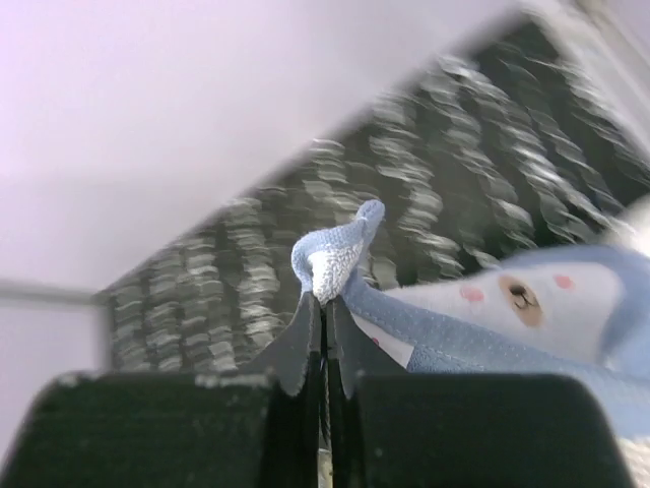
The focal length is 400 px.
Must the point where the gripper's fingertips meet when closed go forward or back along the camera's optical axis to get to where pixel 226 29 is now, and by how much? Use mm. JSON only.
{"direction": "forward", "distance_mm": 345}

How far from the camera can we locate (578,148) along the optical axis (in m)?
0.498

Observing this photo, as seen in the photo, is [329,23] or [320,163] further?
[320,163]

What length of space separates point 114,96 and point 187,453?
2.033 ft

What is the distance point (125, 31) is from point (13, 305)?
72.9 centimetres

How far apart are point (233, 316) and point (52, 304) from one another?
51.8 centimetres

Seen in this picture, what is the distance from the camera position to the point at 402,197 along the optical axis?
0.618 meters

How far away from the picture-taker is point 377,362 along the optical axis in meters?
0.083

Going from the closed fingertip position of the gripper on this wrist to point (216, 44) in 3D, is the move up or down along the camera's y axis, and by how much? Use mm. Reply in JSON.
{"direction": "up", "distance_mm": 282}

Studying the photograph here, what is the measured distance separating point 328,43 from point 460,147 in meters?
0.241

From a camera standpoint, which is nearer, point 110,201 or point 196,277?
point 110,201

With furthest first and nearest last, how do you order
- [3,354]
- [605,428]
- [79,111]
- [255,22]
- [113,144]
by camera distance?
[3,354]
[113,144]
[79,111]
[255,22]
[605,428]

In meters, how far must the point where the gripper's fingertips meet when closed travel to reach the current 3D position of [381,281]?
0.463

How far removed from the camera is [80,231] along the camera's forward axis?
0.788 meters

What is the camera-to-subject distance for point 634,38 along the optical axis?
49.6cm

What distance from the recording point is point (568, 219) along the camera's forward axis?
19.12 inches

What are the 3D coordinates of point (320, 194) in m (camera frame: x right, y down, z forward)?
(-0.015, -0.095, 0.709)

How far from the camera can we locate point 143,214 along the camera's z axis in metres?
0.791

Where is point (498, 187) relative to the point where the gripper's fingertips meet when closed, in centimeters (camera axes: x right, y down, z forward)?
(23.3, -10.3, 39.3)

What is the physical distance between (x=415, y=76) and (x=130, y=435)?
0.701 m

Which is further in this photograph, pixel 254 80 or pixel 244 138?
pixel 244 138

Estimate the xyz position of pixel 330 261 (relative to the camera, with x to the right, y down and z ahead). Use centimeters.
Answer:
(0.1, 0.5, 14.0)

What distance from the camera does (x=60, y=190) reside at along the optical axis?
2.196 feet

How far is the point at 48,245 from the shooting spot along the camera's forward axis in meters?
0.803

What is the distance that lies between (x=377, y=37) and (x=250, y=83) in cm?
19.4

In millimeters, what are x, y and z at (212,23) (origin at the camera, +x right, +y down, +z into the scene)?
(-143, -275, 483)

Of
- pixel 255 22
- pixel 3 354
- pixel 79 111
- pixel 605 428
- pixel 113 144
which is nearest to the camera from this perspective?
pixel 605 428
